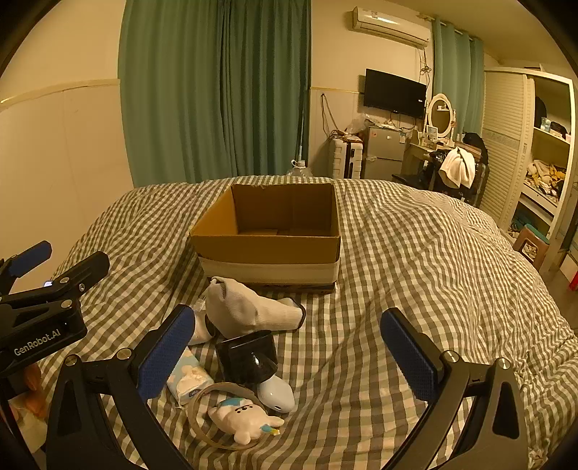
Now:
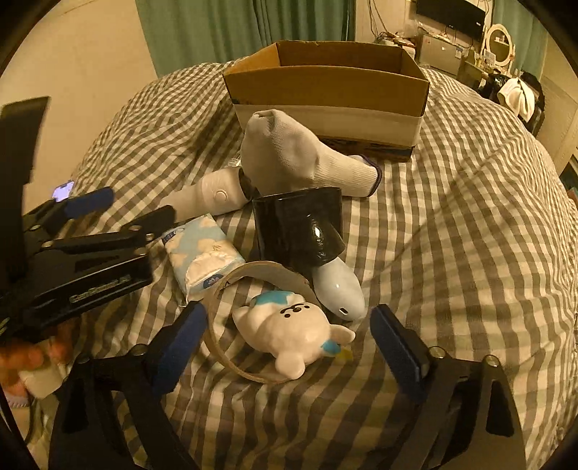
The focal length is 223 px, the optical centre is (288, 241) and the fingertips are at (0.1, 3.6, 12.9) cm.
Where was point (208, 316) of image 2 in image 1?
[193, 413]
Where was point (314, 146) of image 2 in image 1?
[253, 304]
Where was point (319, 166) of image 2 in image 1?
[258, 316]
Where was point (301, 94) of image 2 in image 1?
[247, 254]
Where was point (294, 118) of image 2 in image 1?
[241, 280]
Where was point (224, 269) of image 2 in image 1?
[200, 386]
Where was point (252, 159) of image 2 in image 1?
[213, 313]
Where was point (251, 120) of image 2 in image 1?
[211, 285]
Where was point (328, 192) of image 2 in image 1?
[262, 337]
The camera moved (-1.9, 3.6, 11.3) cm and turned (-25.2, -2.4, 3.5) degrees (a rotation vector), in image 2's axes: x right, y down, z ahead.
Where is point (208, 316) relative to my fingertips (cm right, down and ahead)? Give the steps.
In image 1: (193, 413)
Lens distortion: too large to triangulate
Depth ≈ 11.5 cm
Right of the camera ≈ -4.5 cm
Down from the camera ≈ 4.2 cm
Offset = (right, down, depth) - fingertips = (-4.5, 4.2, 11.5) - (0.1, 3.6, 12.9) = (-4.6, 0.6, -1.4) cm
Between the fingers? maybe
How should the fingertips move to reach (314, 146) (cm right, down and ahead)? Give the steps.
In image 1: (253, 304)
Lens distortion: too large to triangulate
Depth ≈ 17.4 cm
Right of the camera ≈ 2.2 cm
Down from the camera ≈ -8.0 cm
Offset = (right, down, depth) - fingertips = (2.2, -8.0, 17.4) - (0.1, 3.6, 12.9) = (2.1, -11.6, 4.5) cm
Between the fingers? no
